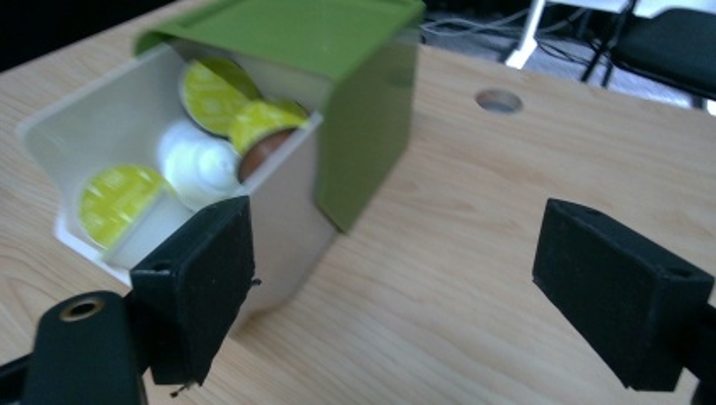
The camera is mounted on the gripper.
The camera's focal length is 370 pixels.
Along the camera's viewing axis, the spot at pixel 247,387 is 8.1 inches out.
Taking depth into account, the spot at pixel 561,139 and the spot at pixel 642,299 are 13.0 inches apart.
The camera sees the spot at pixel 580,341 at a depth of 8.7 inches.
